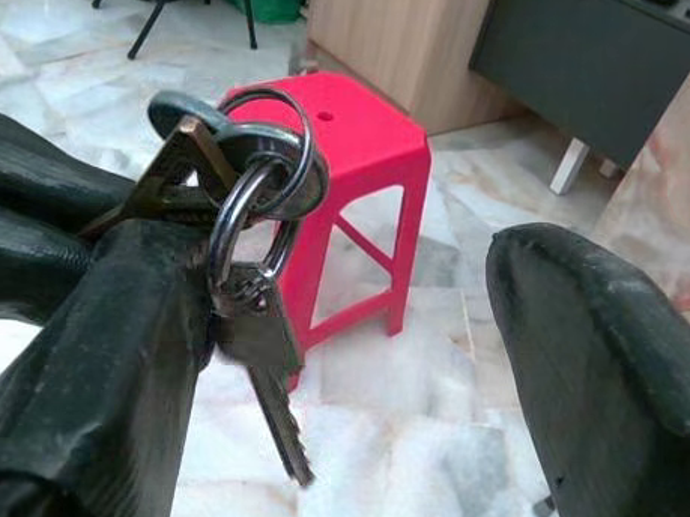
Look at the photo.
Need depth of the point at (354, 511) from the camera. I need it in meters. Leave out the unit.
0.903
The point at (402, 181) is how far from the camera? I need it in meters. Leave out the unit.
0.922
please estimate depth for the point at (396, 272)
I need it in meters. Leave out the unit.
1.076
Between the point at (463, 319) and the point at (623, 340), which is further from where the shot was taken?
point at (463, 319)
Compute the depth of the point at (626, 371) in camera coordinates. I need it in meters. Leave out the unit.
0.063
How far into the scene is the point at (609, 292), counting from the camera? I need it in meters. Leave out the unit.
0.070
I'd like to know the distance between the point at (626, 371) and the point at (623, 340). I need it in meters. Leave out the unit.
0.003
